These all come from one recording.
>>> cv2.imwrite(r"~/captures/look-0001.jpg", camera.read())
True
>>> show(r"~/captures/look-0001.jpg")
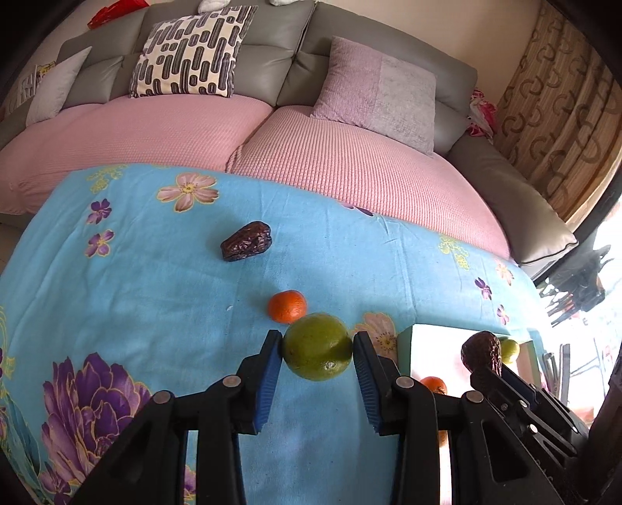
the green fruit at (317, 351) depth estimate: 10.5 cm
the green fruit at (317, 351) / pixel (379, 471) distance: 16.3 cm
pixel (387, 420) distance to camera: 6.1 cm
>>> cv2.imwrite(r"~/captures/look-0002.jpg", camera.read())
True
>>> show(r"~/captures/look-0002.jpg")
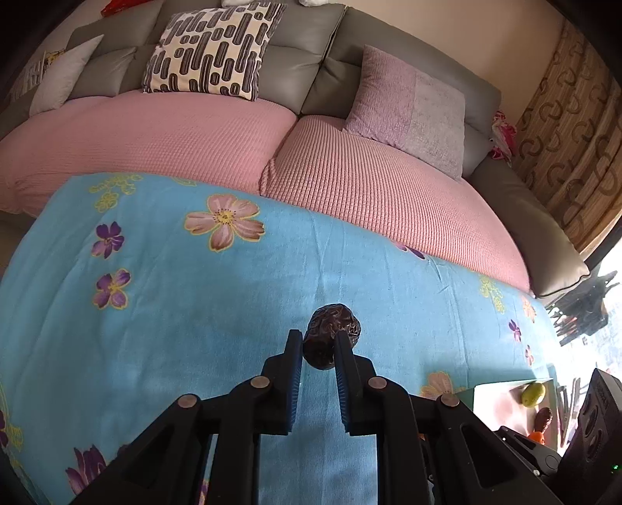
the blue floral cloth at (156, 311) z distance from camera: 16.5 cm
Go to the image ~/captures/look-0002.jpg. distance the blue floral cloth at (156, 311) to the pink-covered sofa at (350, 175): 37.1 cm
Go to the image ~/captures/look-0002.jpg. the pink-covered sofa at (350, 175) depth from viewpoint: 40.1 cm
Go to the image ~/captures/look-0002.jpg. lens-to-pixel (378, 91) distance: 50.4 cm
